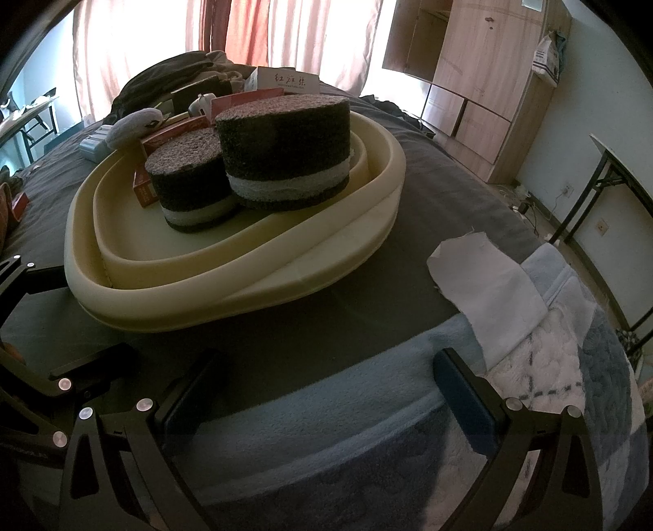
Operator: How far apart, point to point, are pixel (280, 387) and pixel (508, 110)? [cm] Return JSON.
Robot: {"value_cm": 171.9}
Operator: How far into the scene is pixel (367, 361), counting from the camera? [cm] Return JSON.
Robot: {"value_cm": 10.9}
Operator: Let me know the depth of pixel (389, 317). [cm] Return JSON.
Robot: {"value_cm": 12.6}
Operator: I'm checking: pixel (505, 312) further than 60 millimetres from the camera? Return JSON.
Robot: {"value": true}
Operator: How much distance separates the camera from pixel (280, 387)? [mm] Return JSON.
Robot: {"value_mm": 103}
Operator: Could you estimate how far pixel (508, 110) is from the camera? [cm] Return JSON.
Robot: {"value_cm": 92.0}
